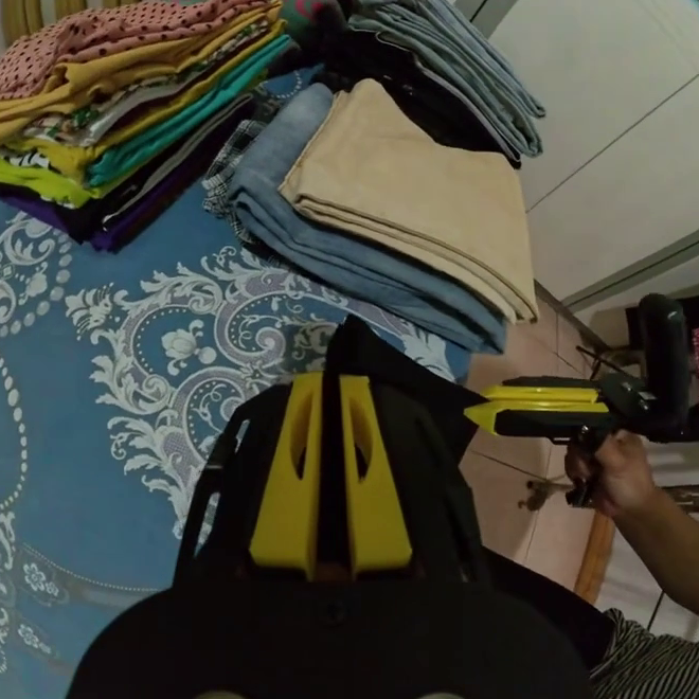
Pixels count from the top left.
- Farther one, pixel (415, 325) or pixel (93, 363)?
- Probably pixel (415, 325).
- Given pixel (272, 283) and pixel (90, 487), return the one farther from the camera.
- Pixel (272, 283) is deeper.
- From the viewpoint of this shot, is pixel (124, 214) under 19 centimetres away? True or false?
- false
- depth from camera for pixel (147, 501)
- It's roughly 28 centimetres from the lens.
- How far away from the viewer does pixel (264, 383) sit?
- 37 centimetres from the camera.
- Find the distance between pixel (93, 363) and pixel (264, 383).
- Approximately 24 centimetres.
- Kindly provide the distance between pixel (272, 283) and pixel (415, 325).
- That's roughly 23 centimetres.
